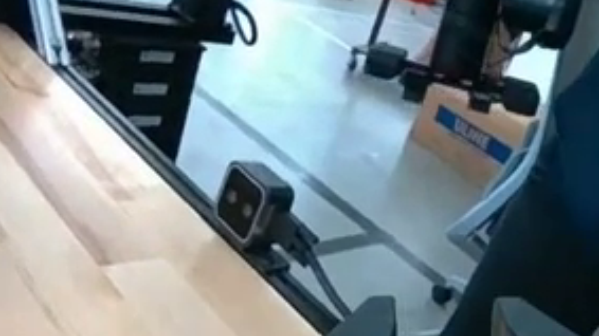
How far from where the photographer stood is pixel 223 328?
40.6cm

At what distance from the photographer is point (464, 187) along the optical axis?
2.796 meters

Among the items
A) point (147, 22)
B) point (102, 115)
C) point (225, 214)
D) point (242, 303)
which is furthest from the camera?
point (147, 22)

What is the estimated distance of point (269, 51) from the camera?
3.780 meters

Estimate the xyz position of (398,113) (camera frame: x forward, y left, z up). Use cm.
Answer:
(345.3, -51.0, 27.5)

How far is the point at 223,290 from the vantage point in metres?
0.442

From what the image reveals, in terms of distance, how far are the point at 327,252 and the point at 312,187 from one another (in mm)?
426

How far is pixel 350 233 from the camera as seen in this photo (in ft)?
7.166

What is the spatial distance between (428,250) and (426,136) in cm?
94.0

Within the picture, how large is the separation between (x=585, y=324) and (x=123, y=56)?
60.4 cm

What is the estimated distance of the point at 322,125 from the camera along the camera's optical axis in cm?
299.9

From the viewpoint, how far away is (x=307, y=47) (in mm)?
4027

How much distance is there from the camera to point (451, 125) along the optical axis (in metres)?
2.905

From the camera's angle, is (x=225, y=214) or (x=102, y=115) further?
(x=102, y=115)

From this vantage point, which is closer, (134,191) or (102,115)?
(134,191)

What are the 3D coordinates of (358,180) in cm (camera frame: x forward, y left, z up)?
(256.3, -22.8, -4.9)

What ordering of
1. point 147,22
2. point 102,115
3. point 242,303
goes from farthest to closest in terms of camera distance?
point 147,22, point 102,115, point 242,303

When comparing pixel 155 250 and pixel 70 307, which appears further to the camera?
pixel 155 250

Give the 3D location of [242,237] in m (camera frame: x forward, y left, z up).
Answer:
(0.478, 0.038, -0.048)

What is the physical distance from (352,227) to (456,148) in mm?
887

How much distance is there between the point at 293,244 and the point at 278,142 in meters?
2.237

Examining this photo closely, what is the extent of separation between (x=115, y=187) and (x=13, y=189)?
68mm

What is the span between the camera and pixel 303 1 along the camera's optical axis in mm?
4801
